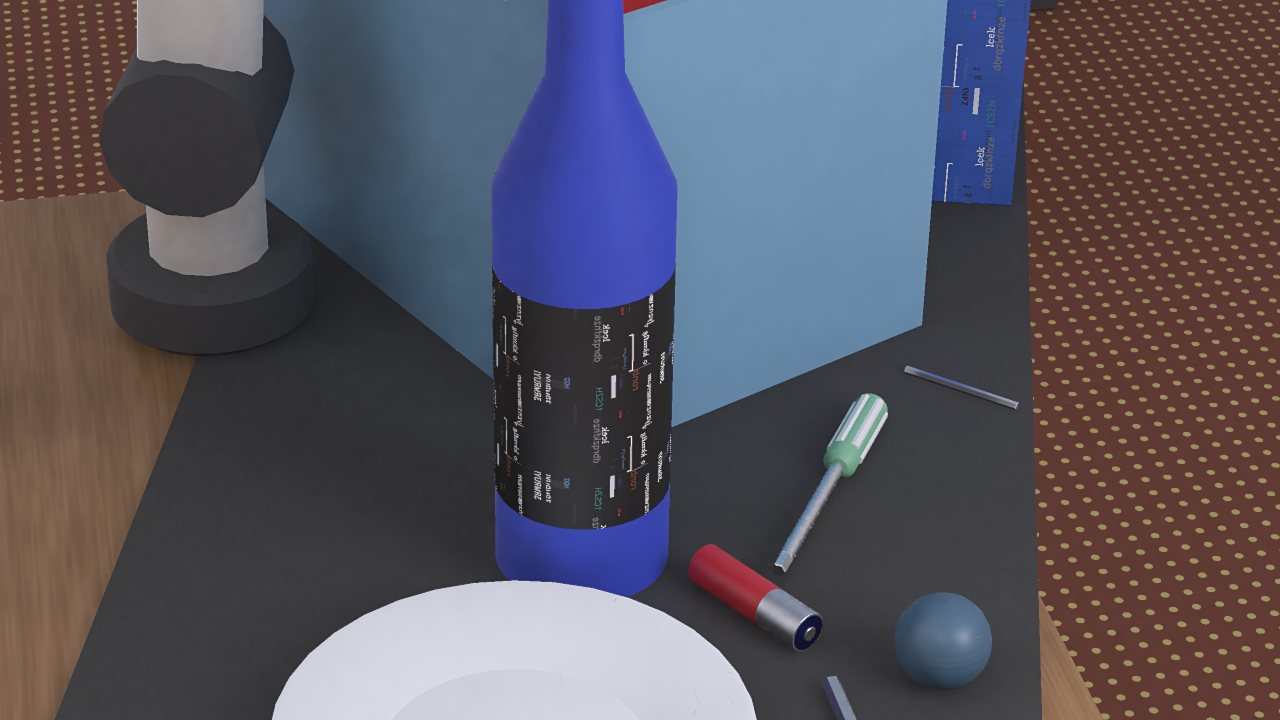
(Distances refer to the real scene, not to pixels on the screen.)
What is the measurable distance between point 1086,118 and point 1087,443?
639 millimetres

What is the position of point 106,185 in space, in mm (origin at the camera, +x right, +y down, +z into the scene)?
(-562, -184, 3220)

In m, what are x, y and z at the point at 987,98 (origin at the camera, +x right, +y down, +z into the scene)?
(0.179, -0.135, 1.575)

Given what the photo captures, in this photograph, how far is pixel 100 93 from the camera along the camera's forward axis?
339.1 centimetres

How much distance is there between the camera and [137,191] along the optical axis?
1.433 m

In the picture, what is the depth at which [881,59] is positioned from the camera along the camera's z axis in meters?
1.403

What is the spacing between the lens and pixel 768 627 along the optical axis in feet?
4.236

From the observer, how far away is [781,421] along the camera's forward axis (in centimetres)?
143.5

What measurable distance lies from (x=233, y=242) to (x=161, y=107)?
3.42 inches

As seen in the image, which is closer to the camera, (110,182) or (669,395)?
(669,395)

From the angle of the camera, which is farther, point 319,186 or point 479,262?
point 319,186

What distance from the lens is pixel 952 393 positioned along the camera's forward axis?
1.458 m

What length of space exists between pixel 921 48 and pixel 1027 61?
6.915 feet

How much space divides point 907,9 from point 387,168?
10.51 inches

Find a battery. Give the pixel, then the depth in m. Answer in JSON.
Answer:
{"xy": [755, 597], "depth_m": 1.295}

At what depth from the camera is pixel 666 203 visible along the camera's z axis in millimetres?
1231

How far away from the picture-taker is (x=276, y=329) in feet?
4.852

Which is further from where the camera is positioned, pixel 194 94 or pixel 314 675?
pixel 194 94
